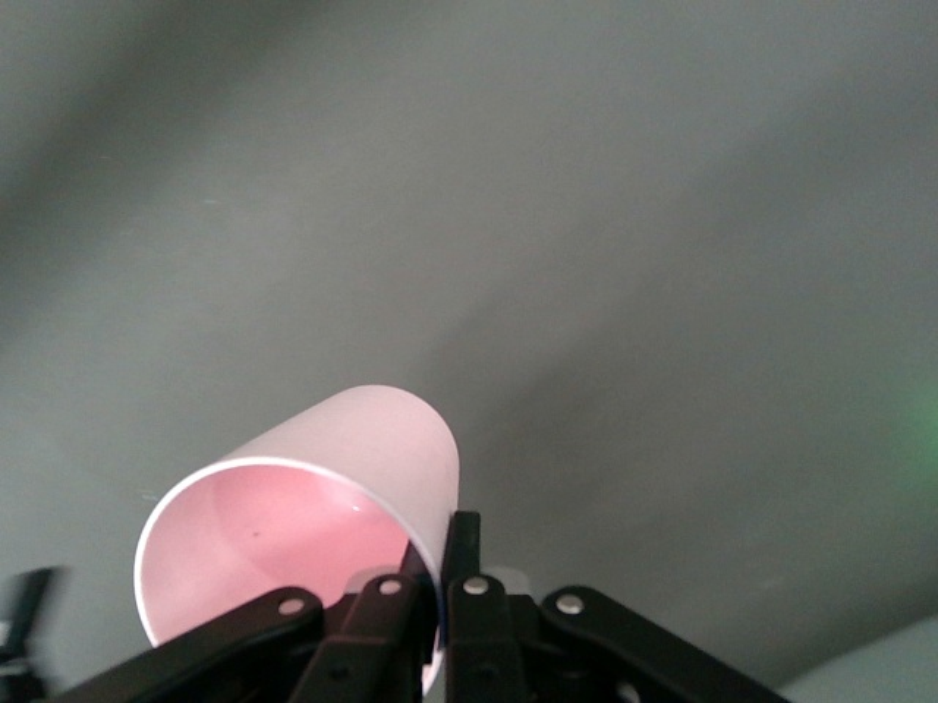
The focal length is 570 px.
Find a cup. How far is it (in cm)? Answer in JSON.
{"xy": [317, 506], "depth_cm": 19.3}
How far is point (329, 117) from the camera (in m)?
0.533
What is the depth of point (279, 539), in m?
0.180
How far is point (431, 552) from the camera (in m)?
0.129
